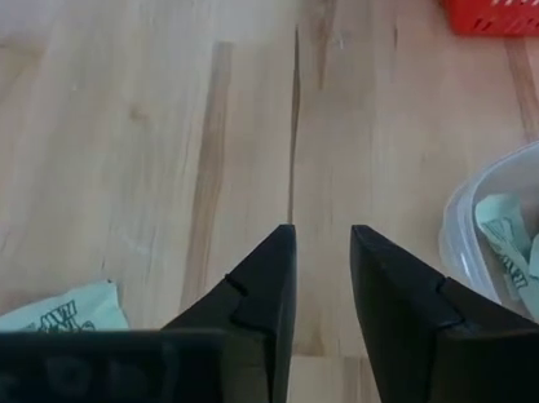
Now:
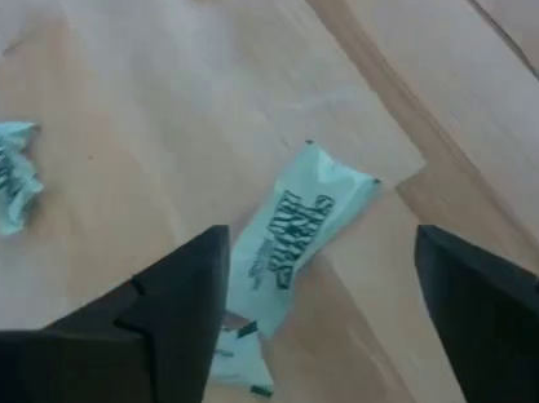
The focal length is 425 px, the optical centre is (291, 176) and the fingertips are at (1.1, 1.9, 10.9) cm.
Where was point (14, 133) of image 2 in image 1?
out of view
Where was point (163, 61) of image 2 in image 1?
[78, 140]
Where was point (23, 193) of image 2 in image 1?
out of view
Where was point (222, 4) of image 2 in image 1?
[147, 131]
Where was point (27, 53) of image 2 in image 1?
out of view
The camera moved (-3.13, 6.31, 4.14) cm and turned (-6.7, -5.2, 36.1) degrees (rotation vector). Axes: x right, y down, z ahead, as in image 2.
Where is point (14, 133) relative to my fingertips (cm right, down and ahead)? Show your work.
Same point in image 1: out of view, so can't triangulate
Depth ≈ 16.8 cm
Right of the camera ≈ -11.1 cm
Down from the camera ≈ -1.7 cm
Offset = (right, down, depth) - fingertips = (-11.1, -1.7, 16.8) - (1.1, 1.9, 10.9) = (-12.2, -3.6, 5.9) cm
Would the fingertips close on that exact spot? no
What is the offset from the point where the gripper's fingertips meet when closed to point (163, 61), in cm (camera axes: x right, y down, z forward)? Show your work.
Same point in image 1: (78, 140)
Lens distortion: small
Without the rotation = (78, 140) rotated by (6.7, 5.2, -36.1) degrees = (126, 212)
Shift in y = 212 - 61 = 151 px
Pixels from centre = 212 - 176 = 36 px
Depth = (focal length × move down - pixels from centre × move ahead) / shift = (425 × 6.31 - 36 × 4.14) / 151 = (2681.75 - 149.04) / 151 = 2532.71 / 151 = 16.8 cm
Right of the camera = (x - centre x) × depth / focal length = (163 - 291) × 16.8 / 425 = -5.1 cm
Down from the camera = (y - centre y) × depth / focal length = (61 - 176) × 16.8 / 425 = -4.5 cm
Offset = (right, down, depth) - fingertips = (-5.1, -4.5, 16.8) - (1.1, 1.9, 10.9) = (-6.2, -6.4, 5.9) cm
Would the fingertips close on that exact spot? no
